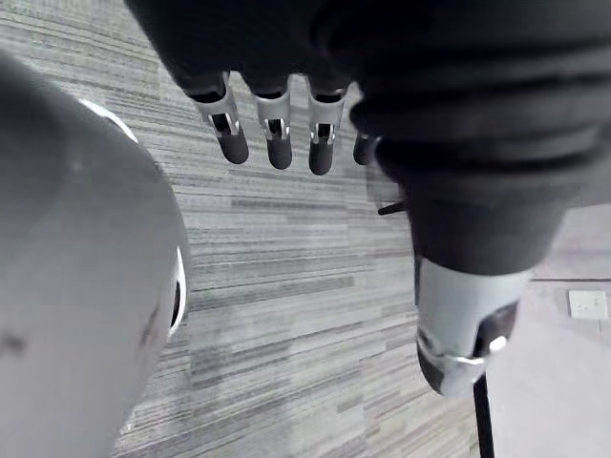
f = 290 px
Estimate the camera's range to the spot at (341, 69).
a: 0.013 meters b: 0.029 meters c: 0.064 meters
c
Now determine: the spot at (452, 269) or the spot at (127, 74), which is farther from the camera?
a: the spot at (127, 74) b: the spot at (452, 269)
a
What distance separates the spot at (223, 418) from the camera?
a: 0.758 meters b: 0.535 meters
b
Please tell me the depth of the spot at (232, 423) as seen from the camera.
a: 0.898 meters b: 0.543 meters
b
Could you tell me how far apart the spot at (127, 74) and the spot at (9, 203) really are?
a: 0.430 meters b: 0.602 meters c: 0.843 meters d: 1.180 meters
b
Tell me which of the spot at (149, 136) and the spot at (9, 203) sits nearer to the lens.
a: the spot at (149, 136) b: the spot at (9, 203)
b
